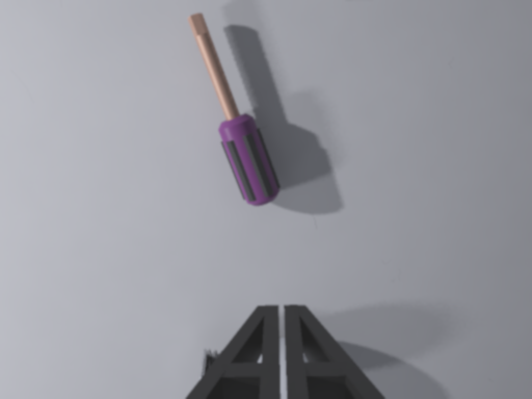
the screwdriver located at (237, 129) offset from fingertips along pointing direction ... 129 mm
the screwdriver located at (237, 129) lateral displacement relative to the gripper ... Left by 22 mm
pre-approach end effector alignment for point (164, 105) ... Left by 64 mm / up by 35 mm
